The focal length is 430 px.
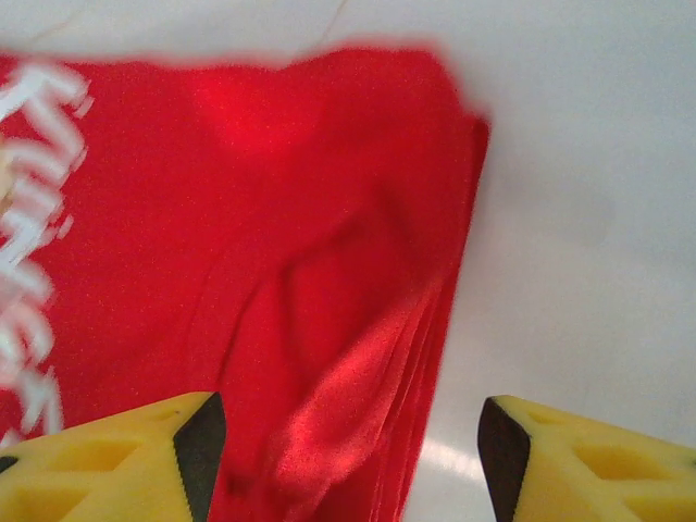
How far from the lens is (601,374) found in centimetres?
13.1

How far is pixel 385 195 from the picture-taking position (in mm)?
147

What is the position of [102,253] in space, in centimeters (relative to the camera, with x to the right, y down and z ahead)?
(-11.7, -0.3, 20.5)

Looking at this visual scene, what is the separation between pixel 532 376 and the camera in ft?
0.458

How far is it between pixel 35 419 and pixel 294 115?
23.0cm

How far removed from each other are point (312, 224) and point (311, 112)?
0.040 m

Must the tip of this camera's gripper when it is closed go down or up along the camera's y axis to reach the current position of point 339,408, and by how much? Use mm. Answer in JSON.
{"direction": "down", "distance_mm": 21}

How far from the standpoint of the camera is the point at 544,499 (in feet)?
0.215

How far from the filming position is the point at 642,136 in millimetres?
118

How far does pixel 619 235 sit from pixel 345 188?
87 millimetres

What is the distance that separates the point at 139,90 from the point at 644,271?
0.668 ft

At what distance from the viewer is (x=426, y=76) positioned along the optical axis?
0.139 m

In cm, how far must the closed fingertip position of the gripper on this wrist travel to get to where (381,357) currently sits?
5.9

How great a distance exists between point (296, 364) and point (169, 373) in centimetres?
7.0

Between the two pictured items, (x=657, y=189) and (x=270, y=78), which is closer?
(x=657, y=189)

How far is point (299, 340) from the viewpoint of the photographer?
0.166m

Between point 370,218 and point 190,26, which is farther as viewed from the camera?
point 190,26

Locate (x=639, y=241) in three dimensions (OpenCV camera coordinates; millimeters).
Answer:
(85, -6, 122)

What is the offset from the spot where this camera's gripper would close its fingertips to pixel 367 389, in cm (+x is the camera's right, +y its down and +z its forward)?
(0.6, 1.3, 6.1)

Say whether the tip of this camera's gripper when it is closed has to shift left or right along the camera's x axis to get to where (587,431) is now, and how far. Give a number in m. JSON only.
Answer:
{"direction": "right", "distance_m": 0.040}

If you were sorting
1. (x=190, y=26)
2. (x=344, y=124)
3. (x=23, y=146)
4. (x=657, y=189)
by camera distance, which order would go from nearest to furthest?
1. (x=657, y=189)
2. (x=344, y=124)
3. (x=190, y=26)
4. (x=23, y=146)

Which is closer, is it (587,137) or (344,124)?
(587,137)

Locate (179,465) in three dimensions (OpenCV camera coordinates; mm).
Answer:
(-28, 35, 72)

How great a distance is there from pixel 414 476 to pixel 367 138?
0.416 feet

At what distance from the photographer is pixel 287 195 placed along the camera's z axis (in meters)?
0.163

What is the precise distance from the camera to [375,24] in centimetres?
14.4

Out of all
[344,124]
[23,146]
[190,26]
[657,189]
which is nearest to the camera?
[657,189]
